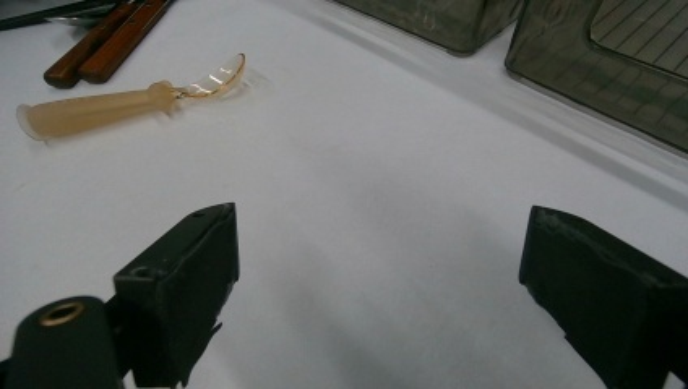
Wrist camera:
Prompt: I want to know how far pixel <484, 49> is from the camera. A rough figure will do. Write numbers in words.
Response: Twenty-two centimetres.

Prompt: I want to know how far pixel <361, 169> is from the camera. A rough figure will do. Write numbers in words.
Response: Seventeen centimetres.

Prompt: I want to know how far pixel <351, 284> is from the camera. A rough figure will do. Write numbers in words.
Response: Fourteen centimetres.

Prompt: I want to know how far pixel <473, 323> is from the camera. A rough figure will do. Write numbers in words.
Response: Twelve centimetres.

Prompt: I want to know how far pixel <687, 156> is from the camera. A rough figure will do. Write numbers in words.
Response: Sixteen centimetres.

